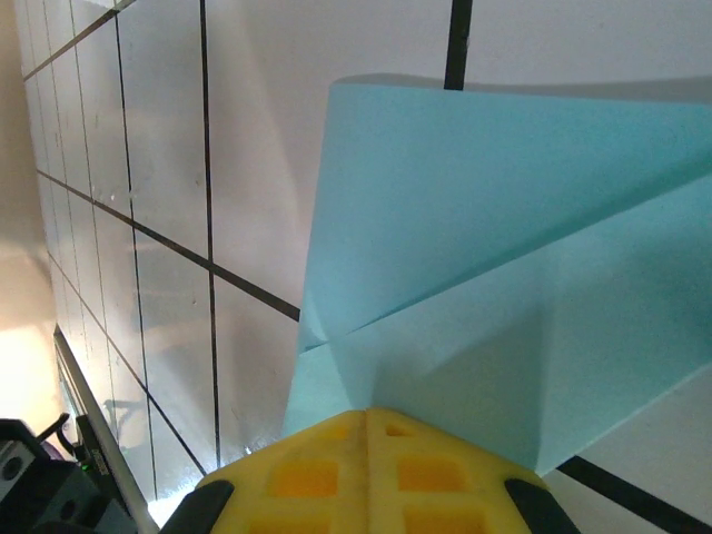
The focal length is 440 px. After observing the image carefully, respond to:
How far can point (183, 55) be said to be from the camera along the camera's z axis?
0.494ft

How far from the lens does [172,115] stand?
0.17m

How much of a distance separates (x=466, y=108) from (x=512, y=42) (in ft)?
0.04

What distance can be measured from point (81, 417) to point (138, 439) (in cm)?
23.3

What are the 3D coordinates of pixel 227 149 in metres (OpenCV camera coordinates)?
(-0.039, -0.038, 0.135)

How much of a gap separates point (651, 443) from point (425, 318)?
0.04m

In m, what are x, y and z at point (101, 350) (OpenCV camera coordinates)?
(-0.207, 0.065, 0.355)

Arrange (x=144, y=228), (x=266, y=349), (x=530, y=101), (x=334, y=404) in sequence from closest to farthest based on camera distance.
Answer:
(x=530, y=101) → (x=334, y=404) → (x=266, y=349) → (x=144, y=228)

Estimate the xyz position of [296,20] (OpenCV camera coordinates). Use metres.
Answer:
(-0.014, -0.058, 0.100)

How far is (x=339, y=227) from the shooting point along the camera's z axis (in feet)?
0.32

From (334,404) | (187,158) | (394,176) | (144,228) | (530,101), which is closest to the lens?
(530,101)

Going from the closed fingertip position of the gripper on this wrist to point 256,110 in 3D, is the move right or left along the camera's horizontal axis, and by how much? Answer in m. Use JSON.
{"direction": "left", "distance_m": 0.029}

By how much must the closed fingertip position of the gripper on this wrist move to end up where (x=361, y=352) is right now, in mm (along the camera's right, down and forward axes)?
(-1, -17, 2)

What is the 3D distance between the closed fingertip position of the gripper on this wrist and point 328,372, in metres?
0.02

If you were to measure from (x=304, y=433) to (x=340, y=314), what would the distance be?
0.03 m

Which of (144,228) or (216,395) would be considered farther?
(144,228)

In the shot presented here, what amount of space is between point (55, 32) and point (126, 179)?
18.8 cm

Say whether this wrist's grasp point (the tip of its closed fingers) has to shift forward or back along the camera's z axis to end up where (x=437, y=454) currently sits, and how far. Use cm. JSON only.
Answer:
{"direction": "back", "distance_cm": 2.3}

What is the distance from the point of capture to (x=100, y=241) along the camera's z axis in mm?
296

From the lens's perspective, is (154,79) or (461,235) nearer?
(461,235)

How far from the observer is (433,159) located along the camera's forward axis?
75 mm

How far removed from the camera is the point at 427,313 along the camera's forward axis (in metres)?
0.08

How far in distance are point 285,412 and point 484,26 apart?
0.10 meters

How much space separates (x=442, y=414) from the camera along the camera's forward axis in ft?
0.26

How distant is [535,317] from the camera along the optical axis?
0.07 metres

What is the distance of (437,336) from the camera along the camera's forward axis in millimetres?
79
